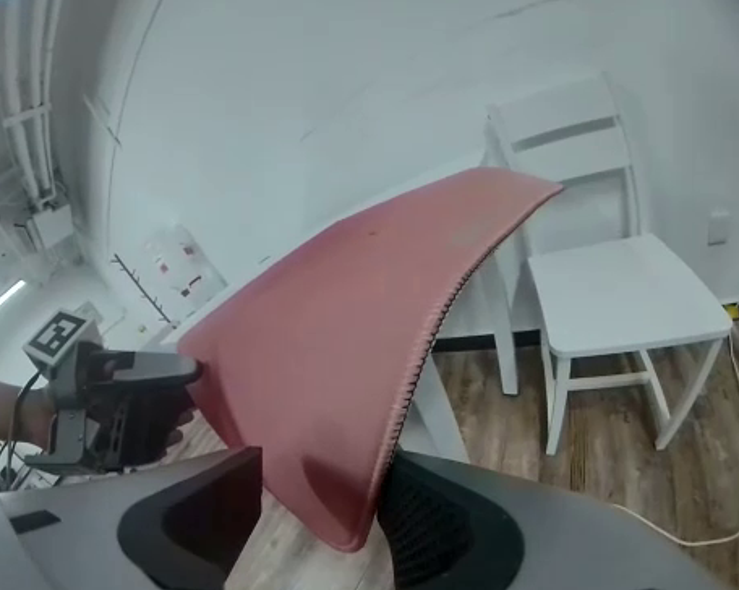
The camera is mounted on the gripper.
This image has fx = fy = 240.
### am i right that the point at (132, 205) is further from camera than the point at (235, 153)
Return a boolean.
true

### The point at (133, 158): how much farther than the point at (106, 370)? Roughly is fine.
0.98m

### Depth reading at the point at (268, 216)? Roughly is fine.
1.07m

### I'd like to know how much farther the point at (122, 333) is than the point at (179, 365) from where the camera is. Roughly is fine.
3.13m

